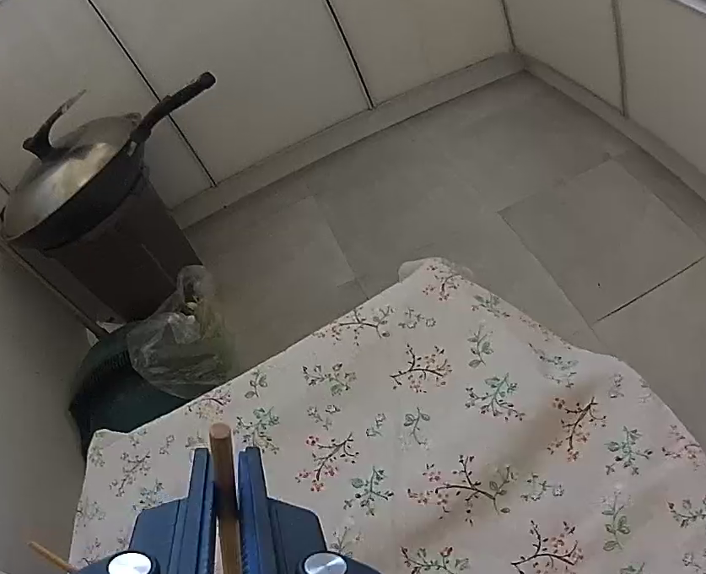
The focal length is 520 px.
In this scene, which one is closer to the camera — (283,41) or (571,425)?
(571,425)

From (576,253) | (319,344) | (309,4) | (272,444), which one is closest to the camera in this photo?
(272,444)

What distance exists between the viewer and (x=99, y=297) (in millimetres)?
943

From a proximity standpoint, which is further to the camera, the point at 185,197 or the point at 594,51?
the point at 185,197

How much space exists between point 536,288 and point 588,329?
0.117m

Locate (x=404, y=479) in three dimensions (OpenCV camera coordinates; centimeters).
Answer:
(4.6, 15.3, 40.0)

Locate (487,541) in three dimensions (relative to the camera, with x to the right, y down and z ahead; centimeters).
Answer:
(11.3, 18.8, 35.8)

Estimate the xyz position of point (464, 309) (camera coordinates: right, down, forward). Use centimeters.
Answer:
(10.9, 2.0, 50.0)

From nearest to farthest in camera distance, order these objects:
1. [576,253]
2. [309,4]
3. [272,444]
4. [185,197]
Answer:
[272,444]
[576,253]
[309,4]
[185,197]

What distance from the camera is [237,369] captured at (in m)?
0.901

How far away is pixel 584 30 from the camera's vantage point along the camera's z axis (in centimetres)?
86.4

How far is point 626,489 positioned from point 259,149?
3.341 feet

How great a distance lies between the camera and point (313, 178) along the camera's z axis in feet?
3.980

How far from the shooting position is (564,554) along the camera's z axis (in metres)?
0.331

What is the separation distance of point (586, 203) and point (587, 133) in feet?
0.752

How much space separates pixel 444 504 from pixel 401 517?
35 mm

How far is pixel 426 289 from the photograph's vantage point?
1.730ft

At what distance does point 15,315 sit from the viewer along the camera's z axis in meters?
0.825

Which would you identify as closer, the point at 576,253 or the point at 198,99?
the point at 576,253

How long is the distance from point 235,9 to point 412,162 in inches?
19.51

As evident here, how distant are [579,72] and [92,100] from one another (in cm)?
101.5

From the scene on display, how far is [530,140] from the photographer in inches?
42.20

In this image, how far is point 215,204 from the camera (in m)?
1.204
